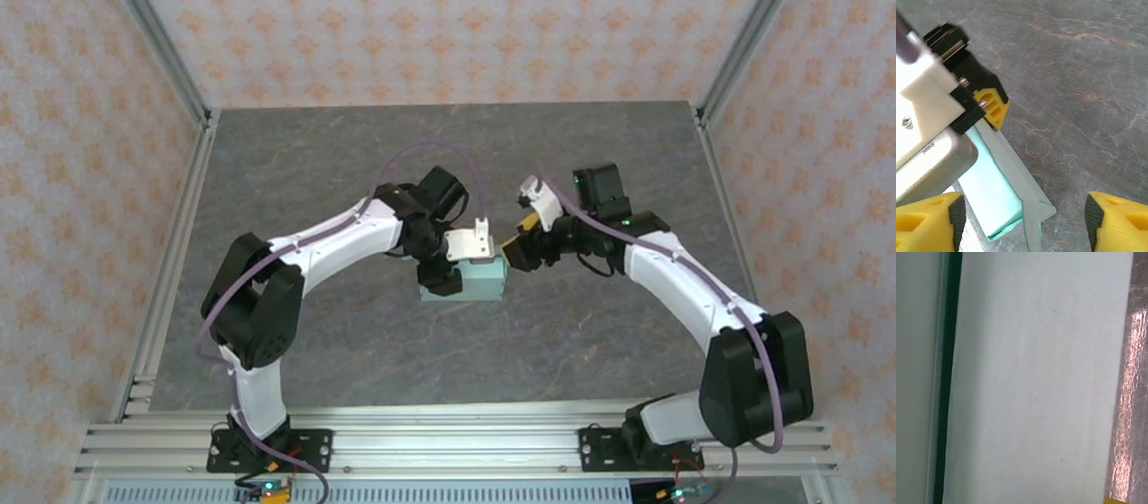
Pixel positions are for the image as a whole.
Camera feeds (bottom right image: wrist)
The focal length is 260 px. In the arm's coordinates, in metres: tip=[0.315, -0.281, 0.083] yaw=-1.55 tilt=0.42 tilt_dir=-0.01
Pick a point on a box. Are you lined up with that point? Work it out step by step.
Box: at (1027, 414)
Going straight down, the gripper lands at: (1007, 503)
Offset right in the picture ≈ 0.006 m
Offset up in the picture ≈ 0.034 m
Picture right, in the arm's axes = (cos(yaw), sin(yaw)) = (cos(-1.55), sin(-1.55)) = (0.021, -1.000)
Picture up, in the arm's axes = (-sin(yaw), cos(yaw)) = (1.000, 0.021)
Move = offset right × picture right + offset up × picture up = 0.006 × (0.021, -1.000) + 0.034 × (1.000, 0.021) = (0.034, -0.005) m
Goal = tip + move = (0.315, -0.281) + (0.034, -0.005) = (0.349, -0.286) m
Distance to move = √(0.034² + (-0.005)²) = 0.034 m
Lined up (within 0.02 m)? 0.034 ≥ 0.02, so no
